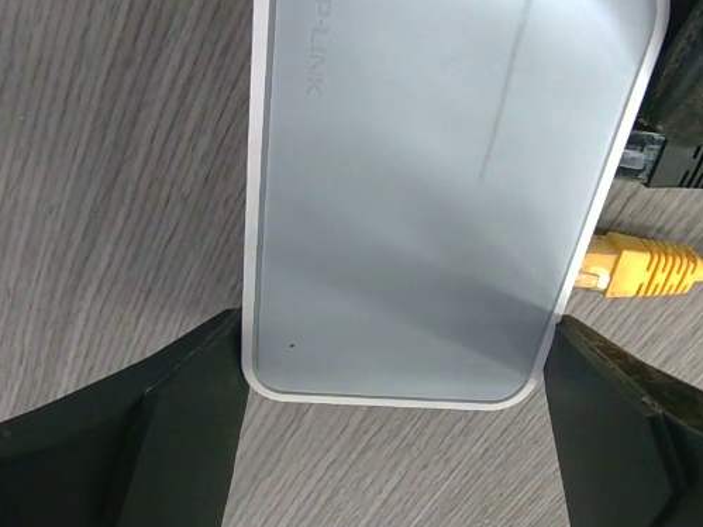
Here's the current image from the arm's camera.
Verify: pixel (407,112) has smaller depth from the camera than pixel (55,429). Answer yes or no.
no
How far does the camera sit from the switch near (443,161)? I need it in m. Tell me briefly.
Approximately 0.112 m.
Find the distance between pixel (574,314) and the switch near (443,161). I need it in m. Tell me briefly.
Roughly 0.072 m in a straight line.
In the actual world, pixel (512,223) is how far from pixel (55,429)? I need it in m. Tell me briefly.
Around 0.085 m, point to point.
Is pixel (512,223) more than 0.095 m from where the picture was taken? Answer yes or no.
yes
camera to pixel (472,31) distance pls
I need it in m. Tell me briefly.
0.100 m.
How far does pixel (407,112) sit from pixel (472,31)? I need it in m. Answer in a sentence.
The distance is about 0.017 m.
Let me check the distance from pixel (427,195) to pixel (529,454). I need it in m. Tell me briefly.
About 0.114 m apart.
